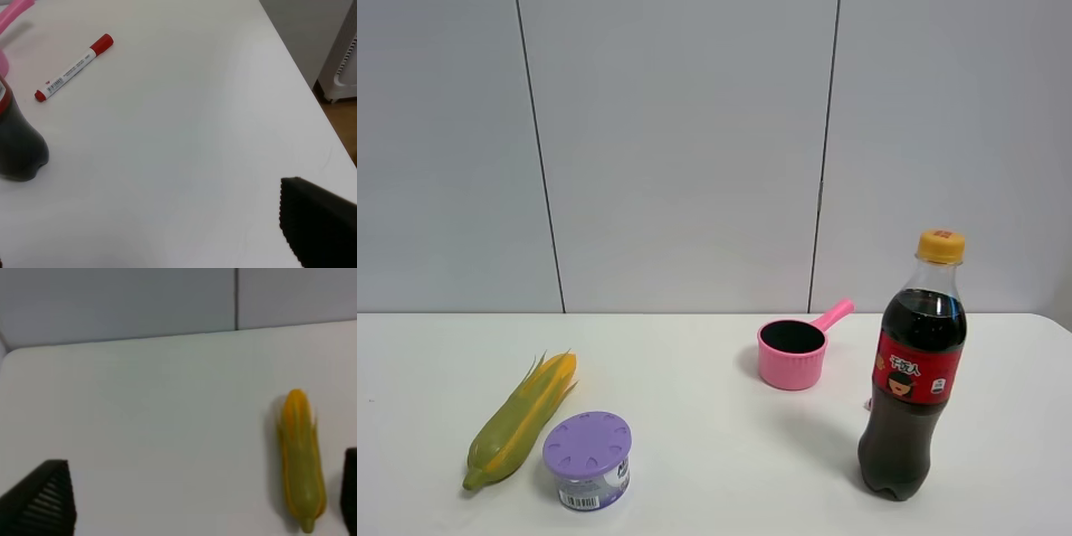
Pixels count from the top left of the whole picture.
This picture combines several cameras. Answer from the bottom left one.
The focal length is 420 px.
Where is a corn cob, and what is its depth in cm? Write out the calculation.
Pixel: (301, 460)
Edges: (281, 463), (320, 458)
Apparent size = sqrt((320 - 281)^2 + (463 - 458)^2) = 39 px
Real size: about 4.6 cm
Distance from the camera = focal length * real size / apparent size = 420 * 4.6 / 39 = 49.5 cm
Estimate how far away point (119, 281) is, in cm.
61.8
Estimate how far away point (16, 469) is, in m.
0.556
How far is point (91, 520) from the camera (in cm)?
50.3
